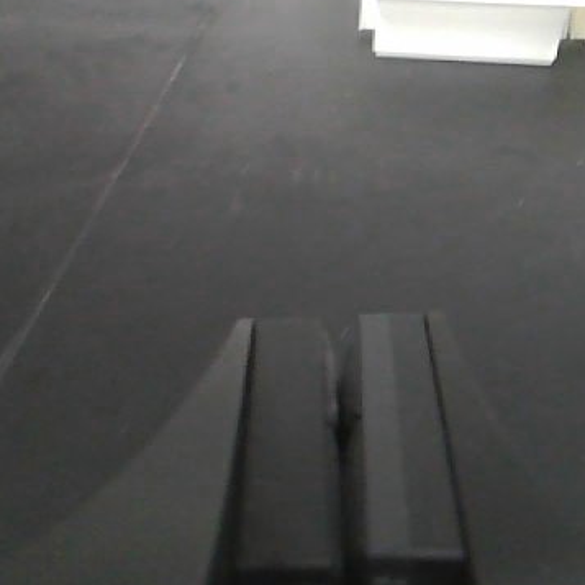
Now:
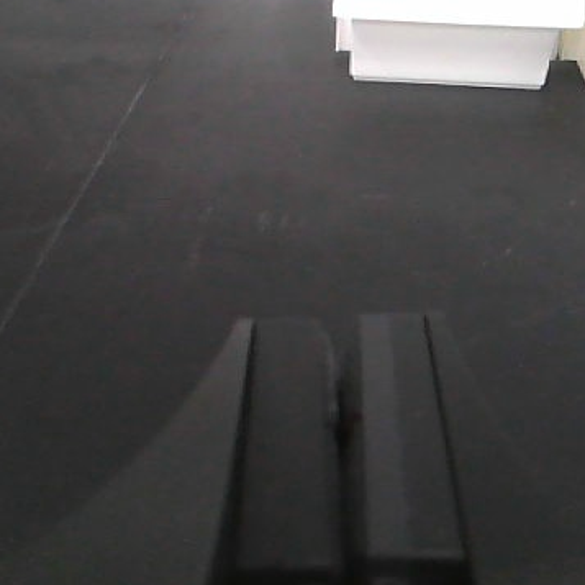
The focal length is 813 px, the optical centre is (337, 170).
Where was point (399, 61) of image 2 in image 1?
[419, 38]
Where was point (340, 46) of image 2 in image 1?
[363, 25]
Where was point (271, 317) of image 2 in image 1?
[306, 254]
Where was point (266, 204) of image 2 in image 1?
[299, 161]
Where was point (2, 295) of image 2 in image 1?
[67, 233]
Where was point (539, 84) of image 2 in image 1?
[550, 60]
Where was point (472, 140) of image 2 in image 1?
[488, 108]
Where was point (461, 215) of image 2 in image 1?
[477, 172]
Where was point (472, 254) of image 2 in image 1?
[487, 206]
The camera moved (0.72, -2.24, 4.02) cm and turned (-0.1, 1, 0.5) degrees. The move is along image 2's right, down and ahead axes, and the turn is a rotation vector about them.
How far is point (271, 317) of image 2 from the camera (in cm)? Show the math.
In image 1: (306, 254)
Lens distortion: small
Without the rotation = (306, 254) rotated by (0.1, -1, -0.5) degrees = (293, 253)
Shift in y = 253 - 317 = -64 px
Pixels from centre = 253 - 170 = 83 px
Depth = (focal length · move down - pixels from centre · move ahead) / shift = (813 · (-2.24) - 83 · 4.02) / (-64) = (-1821.12 - 333.66) / (-64) = -2154.78 / (-64) = 33.7 cm
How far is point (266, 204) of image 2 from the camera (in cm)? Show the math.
In image 1: (299, 161)
Lens distortion: small
Without the rotation = (299, 161) rotated by (0.1, -1, -0.5) degrees = (285, 160)
Shift in y = 160 - 204 = -44 px
Pixels from centre = 160 - 170 = -10 px
Depth = (focal length · move down - pixels from centre · move ahead) / shift = (813 · (-2.24) - (-10) · 4.02) / (-44) = (-1821.12 - (-40.2)) / (-44) = -1780.92 / (-44) = 40.5 cm
